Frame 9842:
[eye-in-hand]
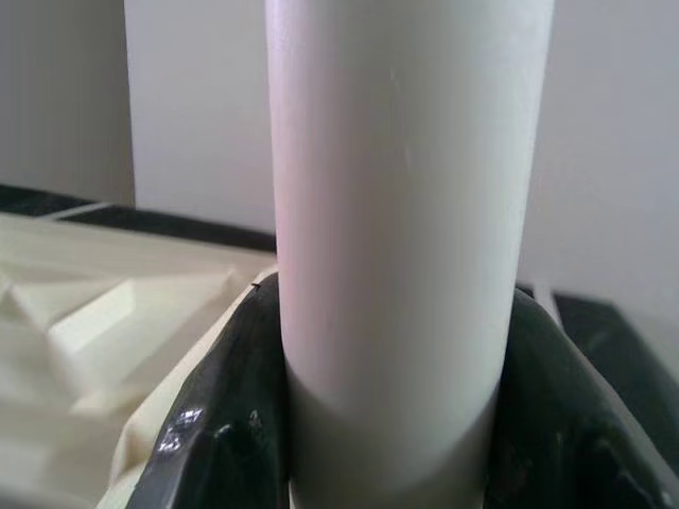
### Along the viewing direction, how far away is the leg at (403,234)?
Looking through the camera, the leg at (403,234) is about 54 millimeters away.

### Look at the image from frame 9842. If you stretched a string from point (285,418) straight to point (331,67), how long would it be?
Point (331,67) lies at a distance from point (285,418) of about 50 millimeters.

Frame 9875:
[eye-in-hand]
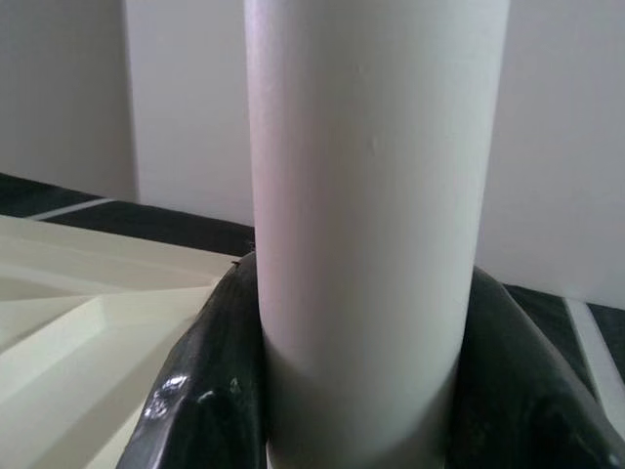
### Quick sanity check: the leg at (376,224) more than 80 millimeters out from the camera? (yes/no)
No

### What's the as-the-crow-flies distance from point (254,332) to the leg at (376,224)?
Between point (254,332) and the leg at (376,224), the distance is 27 millimeters.

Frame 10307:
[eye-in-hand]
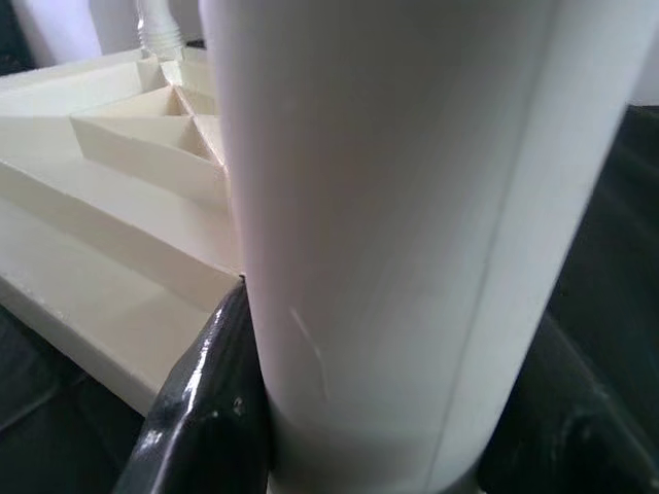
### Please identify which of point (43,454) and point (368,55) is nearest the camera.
Comparing point (43,454) and point (368,55), the smaller distance from the camera belongs to point (368,55).

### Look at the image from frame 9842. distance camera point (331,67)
The depth of point (331,67) is 53 millimeters.

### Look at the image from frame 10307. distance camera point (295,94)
The distance from the camera to point (295,94) is 48 millimeters.

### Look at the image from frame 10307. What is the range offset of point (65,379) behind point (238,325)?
The distance from the camera to point (65,379) minus the distance to point (238,325) comes out to 103 millimeters.

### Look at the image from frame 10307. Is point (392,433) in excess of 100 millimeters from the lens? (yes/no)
No

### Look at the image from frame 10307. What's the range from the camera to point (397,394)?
The camera depth at point (397,394) is 53 millimeters.

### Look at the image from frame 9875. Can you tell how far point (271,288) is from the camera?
Judging by eye, point (271,288) is 61 millimeters from the camera.

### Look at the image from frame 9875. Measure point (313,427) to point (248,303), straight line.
Point (248,303) lies at a distance from point (313,427) of about 22 millimeters.

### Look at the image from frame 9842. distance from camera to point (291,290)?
The camera is separated from point (291,290) by 62 millimeters.

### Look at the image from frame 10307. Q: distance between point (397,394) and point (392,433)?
The distance separating point (397,394) and point (392,433) is roughly 7 millimeters.

